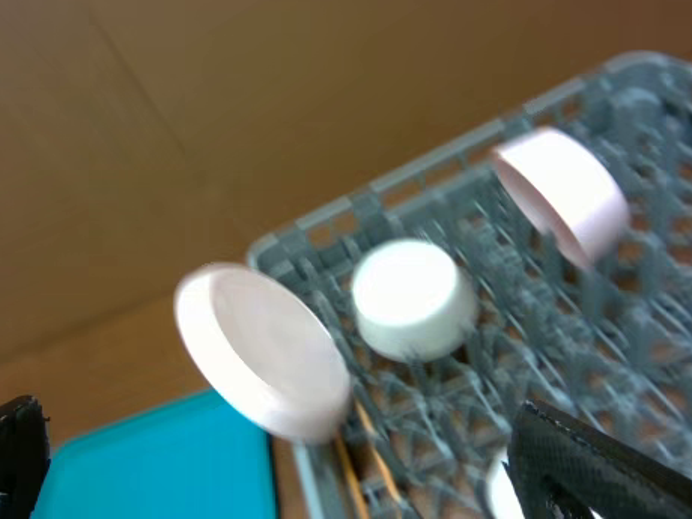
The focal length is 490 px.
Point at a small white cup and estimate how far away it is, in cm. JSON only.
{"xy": [412, 295], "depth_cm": 44.3}
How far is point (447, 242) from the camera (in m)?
0.562
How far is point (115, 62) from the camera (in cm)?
55.0
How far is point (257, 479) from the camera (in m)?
0.483
